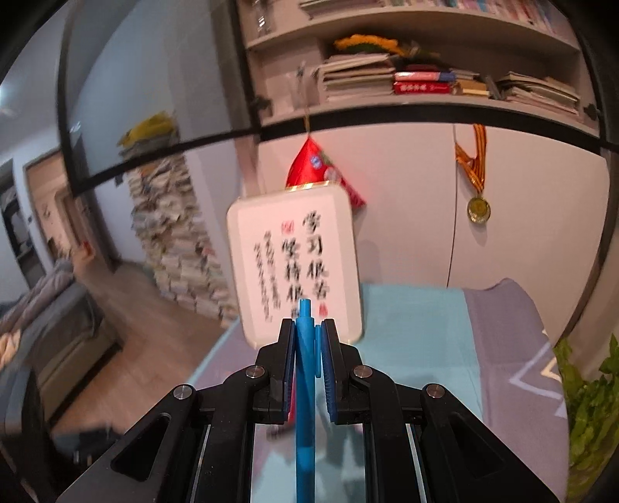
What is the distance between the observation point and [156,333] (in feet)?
4.01

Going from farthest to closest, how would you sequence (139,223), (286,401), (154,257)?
(154,257) → (139,223) → (286,401)

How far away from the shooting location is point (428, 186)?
485 mm

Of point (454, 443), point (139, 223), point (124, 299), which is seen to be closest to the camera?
point (454, 443)

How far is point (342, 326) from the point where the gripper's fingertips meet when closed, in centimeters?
23.1

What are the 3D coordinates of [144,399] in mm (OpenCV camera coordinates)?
(-784, 649, 809)

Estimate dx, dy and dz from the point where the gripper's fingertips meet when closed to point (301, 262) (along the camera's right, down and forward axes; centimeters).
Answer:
(-0.9, -3.9, 21.8)

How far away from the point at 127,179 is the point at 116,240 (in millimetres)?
1905

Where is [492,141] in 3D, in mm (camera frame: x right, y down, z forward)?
(411, -272, 356)

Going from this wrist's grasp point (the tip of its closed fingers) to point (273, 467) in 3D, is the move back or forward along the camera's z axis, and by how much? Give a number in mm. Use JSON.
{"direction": "forward", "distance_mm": 70}

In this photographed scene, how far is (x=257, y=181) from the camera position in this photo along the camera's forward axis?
0.66 m

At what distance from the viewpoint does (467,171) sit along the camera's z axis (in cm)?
40.9

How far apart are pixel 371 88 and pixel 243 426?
2.152 ft

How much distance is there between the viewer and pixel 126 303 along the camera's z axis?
1.61m

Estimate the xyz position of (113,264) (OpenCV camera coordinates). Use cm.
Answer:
(-273.6, -0.5, 253.8)

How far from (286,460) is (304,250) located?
28.4cm

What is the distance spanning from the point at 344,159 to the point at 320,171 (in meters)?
0.09

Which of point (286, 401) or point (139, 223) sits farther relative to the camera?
point (139, 223)

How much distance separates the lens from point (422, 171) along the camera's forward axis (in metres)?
0.47

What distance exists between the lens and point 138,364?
1.01 m

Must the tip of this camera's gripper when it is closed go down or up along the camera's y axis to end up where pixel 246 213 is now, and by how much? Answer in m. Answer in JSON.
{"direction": "up", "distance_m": 0.115}

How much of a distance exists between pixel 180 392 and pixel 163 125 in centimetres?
84.2

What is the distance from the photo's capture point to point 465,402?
0.708 feet

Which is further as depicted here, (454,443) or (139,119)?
(139,119)

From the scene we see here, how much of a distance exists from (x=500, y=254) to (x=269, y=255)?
57.3 cm

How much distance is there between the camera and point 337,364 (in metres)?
0.08

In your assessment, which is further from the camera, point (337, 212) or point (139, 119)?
point (139, 119)
